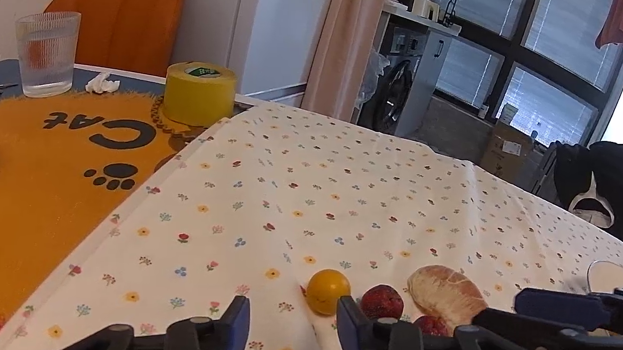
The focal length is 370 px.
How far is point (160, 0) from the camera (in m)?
0.76
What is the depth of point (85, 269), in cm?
18.2
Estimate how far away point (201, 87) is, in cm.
35.1
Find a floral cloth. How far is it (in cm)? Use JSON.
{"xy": [283, 159], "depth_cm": 34.2}
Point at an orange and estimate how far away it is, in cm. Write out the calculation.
Location: (327, 285)
Endpoints: (312, 309), (341, 272)
Span in pixels = √((341 - 312)² + (309 - 272)²) = 47 px
True span ≈ 2.6 cm
Distance from the camera = focal length × true span / span in pixels = 370 × 2.6 / 47 = 20.5 cm
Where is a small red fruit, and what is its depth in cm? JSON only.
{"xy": [380, 300], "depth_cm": 20.3}
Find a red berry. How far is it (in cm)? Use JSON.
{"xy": [433, 323], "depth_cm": 19.6}
